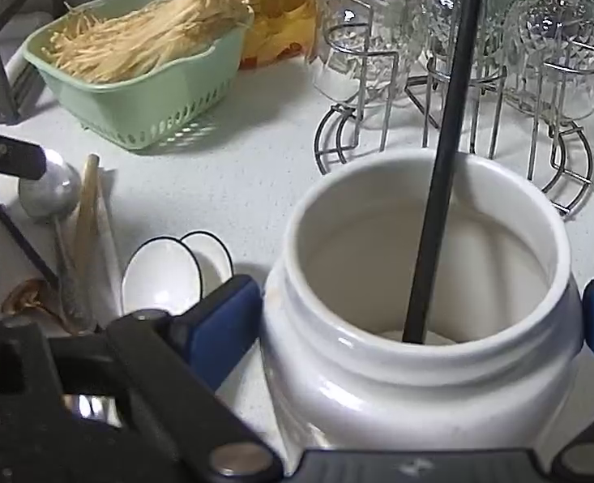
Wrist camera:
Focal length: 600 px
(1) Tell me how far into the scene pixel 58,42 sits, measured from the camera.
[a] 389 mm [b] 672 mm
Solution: a
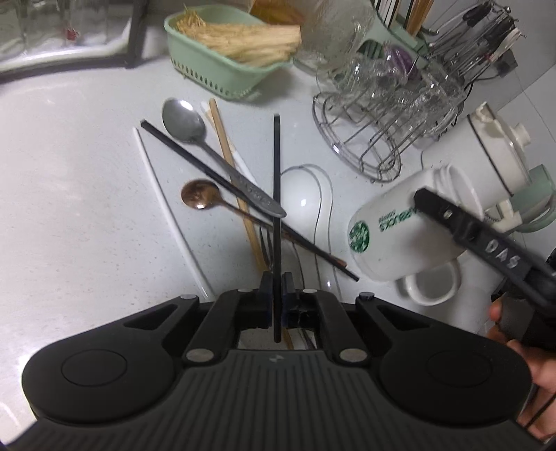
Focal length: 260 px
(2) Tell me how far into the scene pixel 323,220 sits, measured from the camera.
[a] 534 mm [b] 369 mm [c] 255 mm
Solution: c
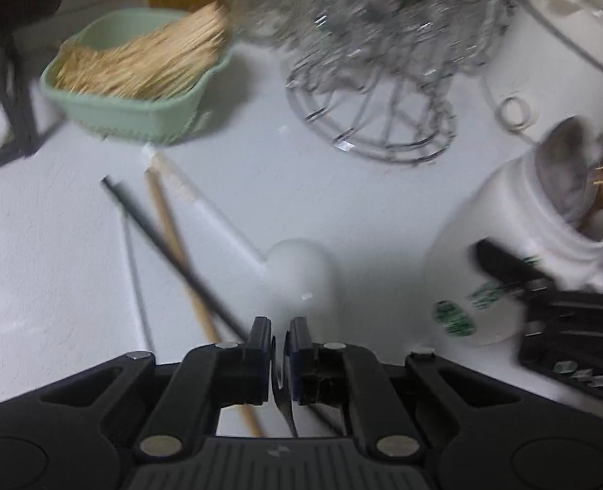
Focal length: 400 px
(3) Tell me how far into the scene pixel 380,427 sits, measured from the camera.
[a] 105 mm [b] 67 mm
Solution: b
